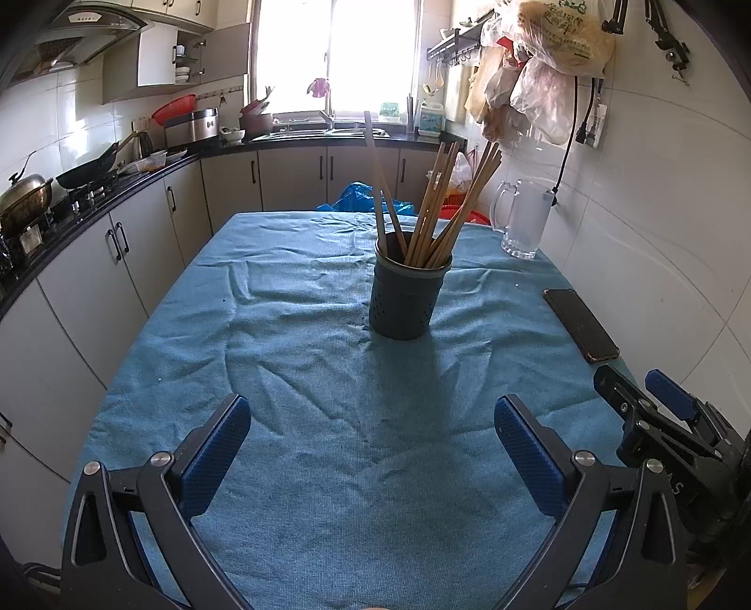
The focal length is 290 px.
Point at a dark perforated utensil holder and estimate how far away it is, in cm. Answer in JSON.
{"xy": [405, 293], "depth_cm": 29.0}
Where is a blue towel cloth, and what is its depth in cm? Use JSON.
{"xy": [371, 484], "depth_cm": 20.6}
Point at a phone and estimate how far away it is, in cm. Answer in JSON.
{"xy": [587, 333], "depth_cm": 35.6}
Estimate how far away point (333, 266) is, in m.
0.44
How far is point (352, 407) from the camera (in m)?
0.26
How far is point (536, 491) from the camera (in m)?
0.07
